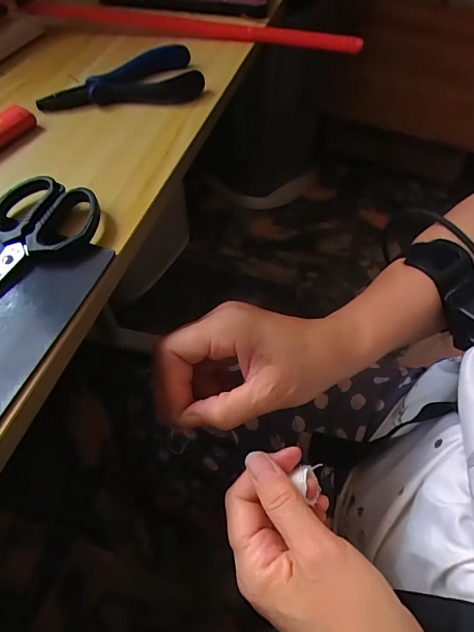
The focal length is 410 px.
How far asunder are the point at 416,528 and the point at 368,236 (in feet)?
3.905

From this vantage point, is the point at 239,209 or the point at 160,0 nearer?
the point at 160,0

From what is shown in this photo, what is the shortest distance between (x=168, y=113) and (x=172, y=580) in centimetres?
87.9

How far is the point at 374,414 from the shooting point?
45.0 centimetres

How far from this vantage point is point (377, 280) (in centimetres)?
32.1

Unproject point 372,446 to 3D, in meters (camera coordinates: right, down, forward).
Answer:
(0.134, 0.129, 0.405)

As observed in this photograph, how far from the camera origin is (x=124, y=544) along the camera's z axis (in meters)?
0.880

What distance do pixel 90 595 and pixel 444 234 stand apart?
93.5 cm

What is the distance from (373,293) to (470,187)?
1.456 m

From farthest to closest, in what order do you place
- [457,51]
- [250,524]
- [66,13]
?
[457,51], [66,13], [250,524]

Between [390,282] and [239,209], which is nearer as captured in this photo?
[390,282]

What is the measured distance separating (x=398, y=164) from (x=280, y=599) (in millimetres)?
1480

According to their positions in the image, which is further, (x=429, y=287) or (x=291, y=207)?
(x=291, y=207)

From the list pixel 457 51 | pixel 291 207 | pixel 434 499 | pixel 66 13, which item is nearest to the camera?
pixel 434 499

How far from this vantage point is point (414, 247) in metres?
0.326

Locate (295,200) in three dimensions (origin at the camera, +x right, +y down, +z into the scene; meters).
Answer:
(0.213, -0.419, 1.486)

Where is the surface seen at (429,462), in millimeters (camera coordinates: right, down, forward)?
(144, 110, 308)

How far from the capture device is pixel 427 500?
0.289 meters

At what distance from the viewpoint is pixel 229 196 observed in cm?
151.1

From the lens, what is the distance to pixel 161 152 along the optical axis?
282mm

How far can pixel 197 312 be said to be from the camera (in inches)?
48.22

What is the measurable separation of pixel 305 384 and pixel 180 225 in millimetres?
1262

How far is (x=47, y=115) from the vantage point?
29.9 centimetres
